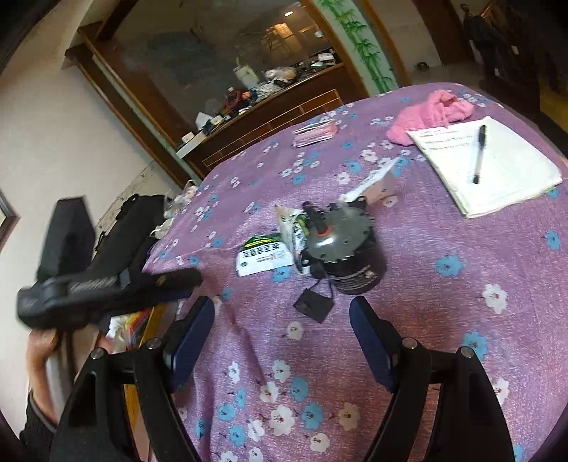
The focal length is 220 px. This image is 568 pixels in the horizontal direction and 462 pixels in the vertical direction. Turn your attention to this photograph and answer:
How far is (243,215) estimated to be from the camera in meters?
0.39

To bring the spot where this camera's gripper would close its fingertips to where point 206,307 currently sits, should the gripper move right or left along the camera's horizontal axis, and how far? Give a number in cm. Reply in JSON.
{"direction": "left", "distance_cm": 3.9}

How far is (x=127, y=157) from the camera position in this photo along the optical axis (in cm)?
141.3

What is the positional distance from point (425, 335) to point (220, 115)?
1454 mm

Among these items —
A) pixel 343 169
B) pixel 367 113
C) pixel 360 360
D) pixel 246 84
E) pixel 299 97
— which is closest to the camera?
pixel 360 360

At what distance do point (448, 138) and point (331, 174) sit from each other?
19.2cm

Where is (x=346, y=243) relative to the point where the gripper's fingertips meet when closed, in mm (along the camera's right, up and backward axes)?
(46, 35, -26)

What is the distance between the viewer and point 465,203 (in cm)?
15.4

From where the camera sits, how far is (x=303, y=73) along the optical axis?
87.4 centimetres

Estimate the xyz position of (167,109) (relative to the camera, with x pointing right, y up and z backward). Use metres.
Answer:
(-0.838, 0.965, -1.243)

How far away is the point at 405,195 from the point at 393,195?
0.046ft

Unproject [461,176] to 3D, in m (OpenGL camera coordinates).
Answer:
(0.200, 0.072, -0.174)

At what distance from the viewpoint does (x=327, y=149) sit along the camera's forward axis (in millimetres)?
391

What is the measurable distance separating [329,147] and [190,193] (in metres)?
1.03

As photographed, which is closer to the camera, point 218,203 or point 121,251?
point 218,203

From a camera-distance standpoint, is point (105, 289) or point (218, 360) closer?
point (105, 289)

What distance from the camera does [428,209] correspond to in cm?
18.6

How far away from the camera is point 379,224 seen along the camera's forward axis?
0.21 meters

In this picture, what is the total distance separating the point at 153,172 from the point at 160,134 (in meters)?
0.47

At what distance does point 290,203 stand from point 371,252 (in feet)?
0.56

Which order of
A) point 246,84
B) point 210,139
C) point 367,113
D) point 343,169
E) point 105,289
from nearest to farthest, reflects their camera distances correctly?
point 105,289
point 343,169
point 367,113
point 246,84
point 210,139

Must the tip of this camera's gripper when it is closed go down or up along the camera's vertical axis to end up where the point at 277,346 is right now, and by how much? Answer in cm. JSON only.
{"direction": "down", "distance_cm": 6.1}

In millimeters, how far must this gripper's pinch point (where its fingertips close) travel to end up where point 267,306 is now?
101

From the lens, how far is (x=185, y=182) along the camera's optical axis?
162.5 centimetres

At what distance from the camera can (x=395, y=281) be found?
0.17 metres

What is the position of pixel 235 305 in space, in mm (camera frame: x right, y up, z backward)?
(-55, -76, -250)

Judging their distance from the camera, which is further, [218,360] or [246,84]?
[246,84]
